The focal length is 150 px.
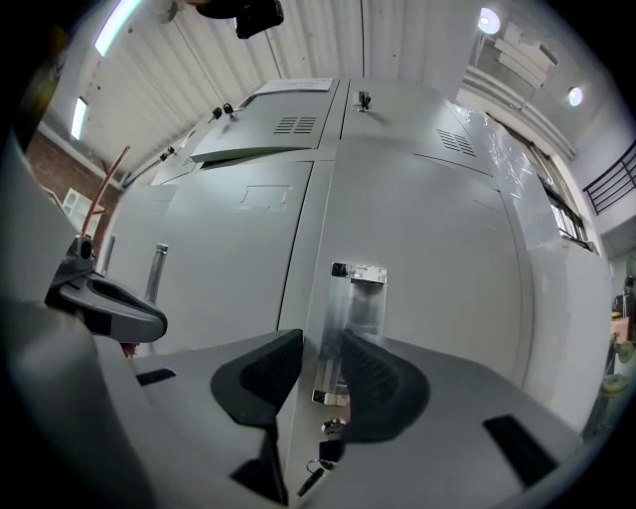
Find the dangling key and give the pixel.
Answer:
(320, 471)

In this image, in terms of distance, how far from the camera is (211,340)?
135 mm

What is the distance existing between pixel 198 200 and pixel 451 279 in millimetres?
361

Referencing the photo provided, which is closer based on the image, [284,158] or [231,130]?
[284,158]

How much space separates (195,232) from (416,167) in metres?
0.312

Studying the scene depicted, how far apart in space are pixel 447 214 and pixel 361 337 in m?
0.162

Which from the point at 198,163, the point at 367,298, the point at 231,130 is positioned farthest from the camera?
the point at 198,163

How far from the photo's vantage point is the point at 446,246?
5.16 inches

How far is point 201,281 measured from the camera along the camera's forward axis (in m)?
0.156

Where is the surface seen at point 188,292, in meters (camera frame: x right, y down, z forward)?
(-0.172, 0.046, 0.154)

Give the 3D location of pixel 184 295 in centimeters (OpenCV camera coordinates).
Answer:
(-17.9, 5.1, 15.4)

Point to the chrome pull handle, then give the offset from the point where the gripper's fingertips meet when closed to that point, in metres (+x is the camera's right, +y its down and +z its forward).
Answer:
(350, 309), offset (0.031, -0.009, 0.013)

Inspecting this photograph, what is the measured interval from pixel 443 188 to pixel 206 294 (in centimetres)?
31.4

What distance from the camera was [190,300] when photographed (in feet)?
0.495

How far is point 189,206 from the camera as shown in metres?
0.199

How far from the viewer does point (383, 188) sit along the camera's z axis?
146 millimetres

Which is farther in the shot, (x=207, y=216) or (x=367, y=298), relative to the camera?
(x=207, y=216)

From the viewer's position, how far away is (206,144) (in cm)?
21.7

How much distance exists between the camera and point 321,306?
123mm
